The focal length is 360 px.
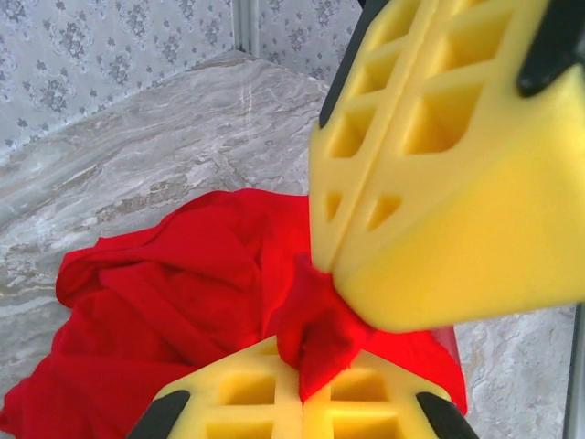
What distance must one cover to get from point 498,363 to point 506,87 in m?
0.370

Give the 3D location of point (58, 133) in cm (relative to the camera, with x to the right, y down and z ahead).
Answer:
(-35.6, -12.8, 52.8)

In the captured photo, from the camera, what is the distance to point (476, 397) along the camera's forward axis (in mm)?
313

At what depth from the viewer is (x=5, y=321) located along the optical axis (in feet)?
1.082

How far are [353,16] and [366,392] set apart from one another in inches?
28.82

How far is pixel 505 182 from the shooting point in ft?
0.130

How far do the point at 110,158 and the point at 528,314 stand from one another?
55.2 centimetres

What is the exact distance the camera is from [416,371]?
269mm

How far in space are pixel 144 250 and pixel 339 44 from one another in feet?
1.910

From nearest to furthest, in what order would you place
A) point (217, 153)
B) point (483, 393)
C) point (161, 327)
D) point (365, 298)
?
point (365, 298)
point (161, 327)
point (483, 393)
point (217, 153)

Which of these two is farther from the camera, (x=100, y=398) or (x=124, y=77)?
(x=124, y=77)

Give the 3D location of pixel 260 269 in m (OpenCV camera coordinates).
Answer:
(-0.034, 0.045, 0.329)

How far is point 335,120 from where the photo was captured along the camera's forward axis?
0.073m

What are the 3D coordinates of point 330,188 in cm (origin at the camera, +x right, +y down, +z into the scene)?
(0.6, -0.6, 6.4)

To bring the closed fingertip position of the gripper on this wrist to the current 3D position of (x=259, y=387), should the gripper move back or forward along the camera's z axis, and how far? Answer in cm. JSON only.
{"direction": "back", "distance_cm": 2.1}

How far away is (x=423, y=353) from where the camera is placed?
280 millimetres

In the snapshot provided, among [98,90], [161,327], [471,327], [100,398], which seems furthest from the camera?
[98,90]

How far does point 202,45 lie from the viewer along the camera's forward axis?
2.412ft

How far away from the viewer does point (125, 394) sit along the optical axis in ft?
0.798

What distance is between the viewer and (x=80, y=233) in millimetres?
406

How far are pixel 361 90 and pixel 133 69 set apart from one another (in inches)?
26.57

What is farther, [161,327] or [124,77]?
[124,77]

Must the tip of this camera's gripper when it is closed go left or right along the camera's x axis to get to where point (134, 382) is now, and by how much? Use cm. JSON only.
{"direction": "left", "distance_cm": 11.5}

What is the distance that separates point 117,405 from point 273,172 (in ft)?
1.107

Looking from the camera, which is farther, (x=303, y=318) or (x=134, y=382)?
(x=134, y=382)

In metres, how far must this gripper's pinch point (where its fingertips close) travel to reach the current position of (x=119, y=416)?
0.210

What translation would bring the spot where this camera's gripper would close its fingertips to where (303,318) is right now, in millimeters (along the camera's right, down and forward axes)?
(0, -18, -30)
